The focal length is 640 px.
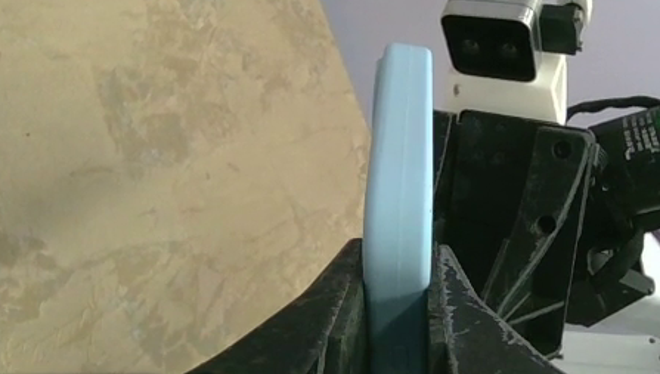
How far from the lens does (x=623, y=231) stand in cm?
34.9

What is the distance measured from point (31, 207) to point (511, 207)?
0.292 m

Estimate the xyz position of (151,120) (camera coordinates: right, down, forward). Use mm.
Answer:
(-134, -52, 510)

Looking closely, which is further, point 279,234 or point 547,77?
point 279,234

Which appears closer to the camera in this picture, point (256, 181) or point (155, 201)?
point (155, 201)

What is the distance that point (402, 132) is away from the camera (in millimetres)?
128

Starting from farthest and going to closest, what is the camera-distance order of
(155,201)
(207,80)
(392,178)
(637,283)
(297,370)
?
(207,80)
(155,201)
(637,283)
(392,178)
(297,370)

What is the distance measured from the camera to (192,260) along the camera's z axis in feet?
1.685

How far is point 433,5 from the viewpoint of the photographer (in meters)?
0.759

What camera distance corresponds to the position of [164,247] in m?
0.493

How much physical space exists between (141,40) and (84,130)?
10.1cm

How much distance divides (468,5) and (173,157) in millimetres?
315

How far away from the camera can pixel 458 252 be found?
28.3 centimetres

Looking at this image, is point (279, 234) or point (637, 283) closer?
point (637, 283)

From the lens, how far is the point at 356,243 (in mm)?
139

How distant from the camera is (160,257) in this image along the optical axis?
0.488 m

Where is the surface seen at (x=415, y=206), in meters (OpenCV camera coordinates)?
(0.016, 0.004, 0.118)

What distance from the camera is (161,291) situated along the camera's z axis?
48.1cm

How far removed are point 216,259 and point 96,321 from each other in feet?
0.398

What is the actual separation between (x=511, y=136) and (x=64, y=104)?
0.307 meters

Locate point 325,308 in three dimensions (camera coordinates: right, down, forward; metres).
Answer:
(0.000, 0.019, 0.103)

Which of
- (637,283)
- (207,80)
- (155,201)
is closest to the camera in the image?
(637,283)

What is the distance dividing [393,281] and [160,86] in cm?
44.8
